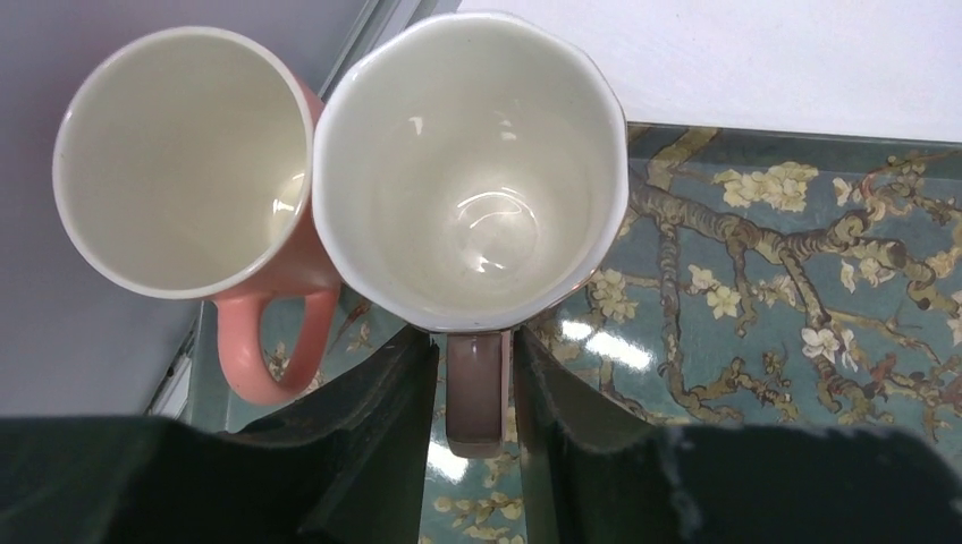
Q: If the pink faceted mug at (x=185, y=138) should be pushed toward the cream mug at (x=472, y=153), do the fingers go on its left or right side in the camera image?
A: left
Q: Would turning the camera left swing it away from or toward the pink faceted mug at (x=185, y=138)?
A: toward
